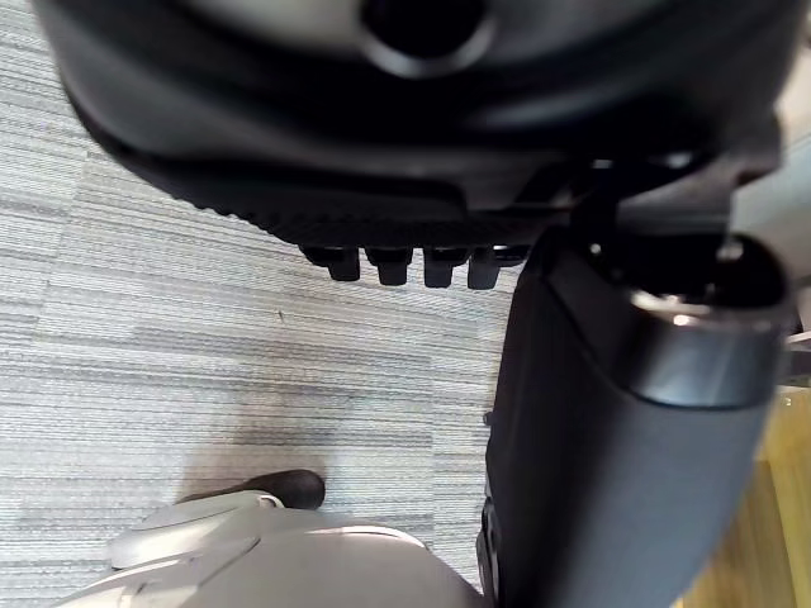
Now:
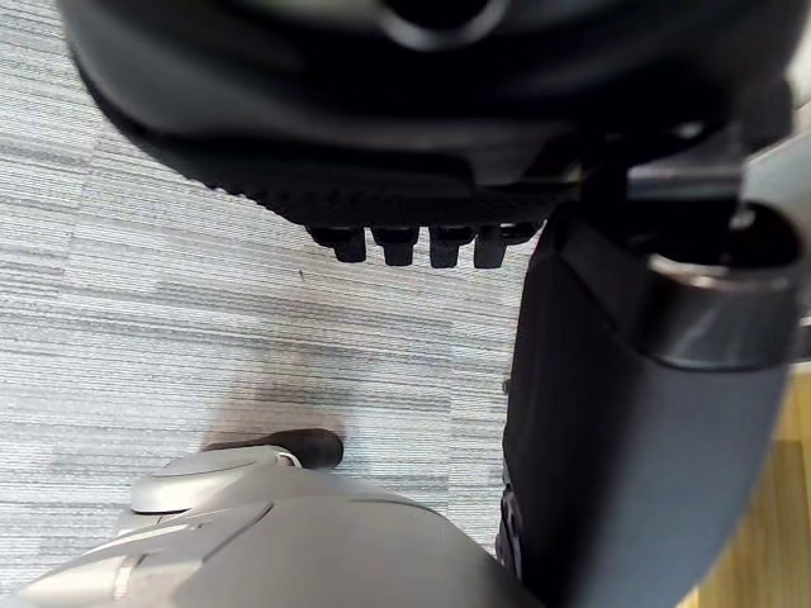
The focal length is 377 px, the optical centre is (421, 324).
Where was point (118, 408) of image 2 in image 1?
[89, 458]
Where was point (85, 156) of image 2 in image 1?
[64, 206]
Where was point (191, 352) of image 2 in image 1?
[168, 397]
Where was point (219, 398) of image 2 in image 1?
[196, 443]
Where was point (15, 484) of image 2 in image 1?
out of view
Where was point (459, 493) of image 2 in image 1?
[444, 531]
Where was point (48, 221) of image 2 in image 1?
[24, 269]
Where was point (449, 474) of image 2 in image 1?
[433, 512]
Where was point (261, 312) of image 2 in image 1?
[240, 354]
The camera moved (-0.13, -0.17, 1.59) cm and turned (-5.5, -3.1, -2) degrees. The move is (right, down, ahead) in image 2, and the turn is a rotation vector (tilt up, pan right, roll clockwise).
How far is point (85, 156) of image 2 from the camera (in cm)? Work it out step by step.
Match in image 1: (64, 206)
Lens distortion: small
With the camera's turn undone = (64, 206) rotated by (5.5, 3.1, 2) degrees = (94, 160)
Disparity in x = 94 - 85 = 9 px, too small to triangulate
Depth by eye: about 50.9 cm
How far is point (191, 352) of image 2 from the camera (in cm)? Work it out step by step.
Match in image 1: (168, 397)
Lens distortion: small
With the camera's turn undone = (168, 397) rotated by (5.5, 3.1, 2) degrees = (198, 350)
Disparity in x = 198 - 191 = 7 px, too small to triangulate
Depth by eye: about 51.4 cm
